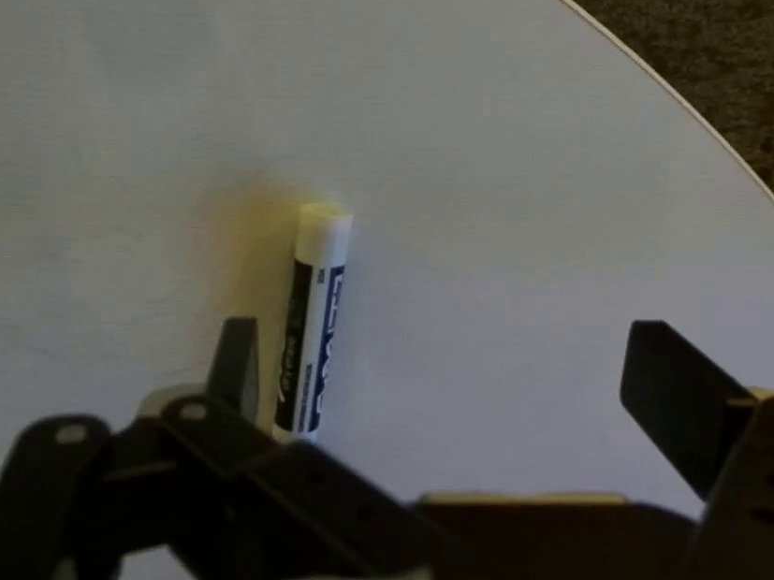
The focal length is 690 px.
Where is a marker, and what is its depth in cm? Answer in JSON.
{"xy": [325, 221], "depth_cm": 24.1}
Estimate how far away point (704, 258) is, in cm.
27.3
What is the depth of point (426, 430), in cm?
28.1
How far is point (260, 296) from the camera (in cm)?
25.5
